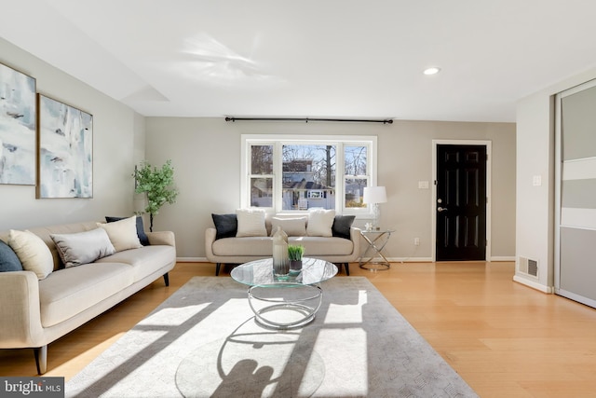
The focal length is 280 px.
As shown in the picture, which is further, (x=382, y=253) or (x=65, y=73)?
(x=382, y=253)

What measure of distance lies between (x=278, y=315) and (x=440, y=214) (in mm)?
3695

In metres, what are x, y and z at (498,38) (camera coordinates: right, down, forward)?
(1.73, -1.38, 2.45)

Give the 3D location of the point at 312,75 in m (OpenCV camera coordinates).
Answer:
(0.16, -1.40, 3.24)

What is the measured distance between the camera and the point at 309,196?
5.10 meters

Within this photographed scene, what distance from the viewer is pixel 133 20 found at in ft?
7.34

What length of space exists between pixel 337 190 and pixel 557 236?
2983mm

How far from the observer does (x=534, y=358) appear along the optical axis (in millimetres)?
2033

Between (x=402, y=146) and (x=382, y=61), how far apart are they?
7.98 ft

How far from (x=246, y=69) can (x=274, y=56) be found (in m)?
0.42

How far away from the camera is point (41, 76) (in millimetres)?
2836

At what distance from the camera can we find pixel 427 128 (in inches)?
200

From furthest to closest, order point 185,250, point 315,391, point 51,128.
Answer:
1. point 185,250
2. point 51,128
3. point 315,391

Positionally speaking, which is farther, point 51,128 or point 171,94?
point 171,94

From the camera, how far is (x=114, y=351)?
2051 mm

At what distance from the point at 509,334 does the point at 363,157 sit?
341cm

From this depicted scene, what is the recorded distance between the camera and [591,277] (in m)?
3.03

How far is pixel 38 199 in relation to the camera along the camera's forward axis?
2.84 metres

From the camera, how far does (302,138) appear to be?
5.00 m

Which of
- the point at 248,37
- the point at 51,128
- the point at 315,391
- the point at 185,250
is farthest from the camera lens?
the point at 185,250

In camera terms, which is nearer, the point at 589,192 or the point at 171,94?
the point at 589,192

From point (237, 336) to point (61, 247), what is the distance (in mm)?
1762

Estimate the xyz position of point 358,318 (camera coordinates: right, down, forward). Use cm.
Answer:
(57, 111, 265)
